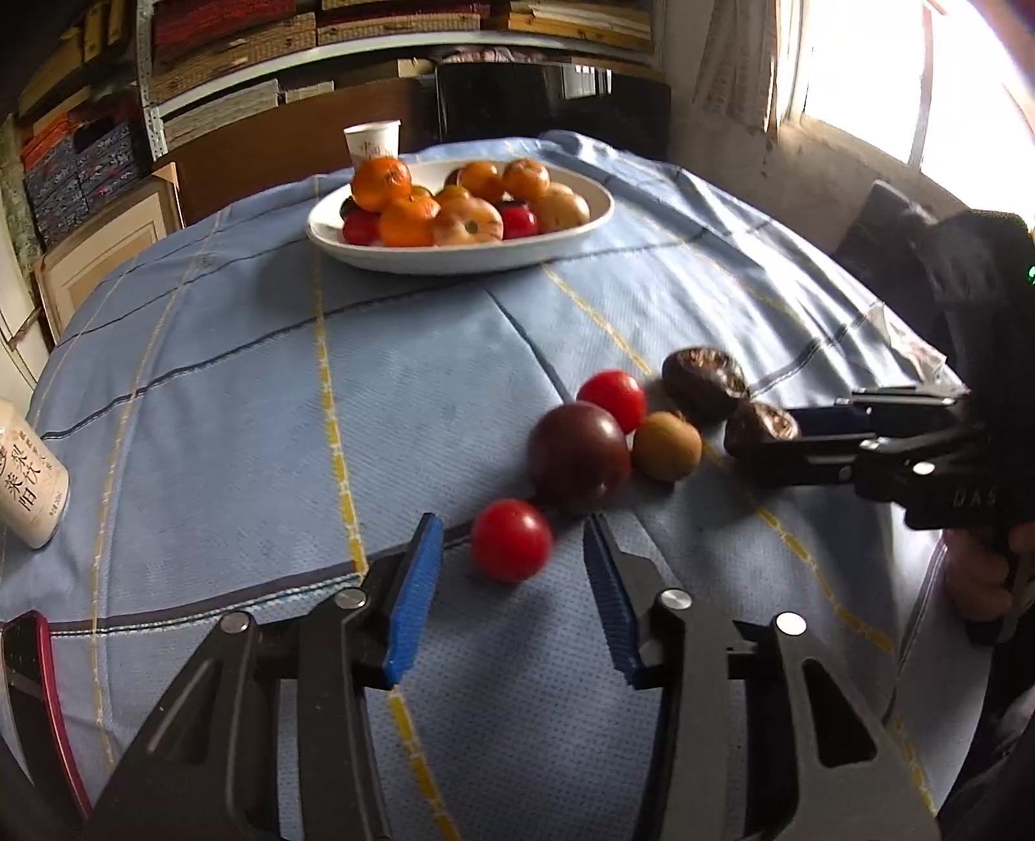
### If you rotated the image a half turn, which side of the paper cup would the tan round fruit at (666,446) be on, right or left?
Left.

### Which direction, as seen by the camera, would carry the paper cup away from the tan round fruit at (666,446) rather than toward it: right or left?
Left.

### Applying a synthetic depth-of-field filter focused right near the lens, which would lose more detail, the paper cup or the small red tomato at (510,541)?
The paper cup.

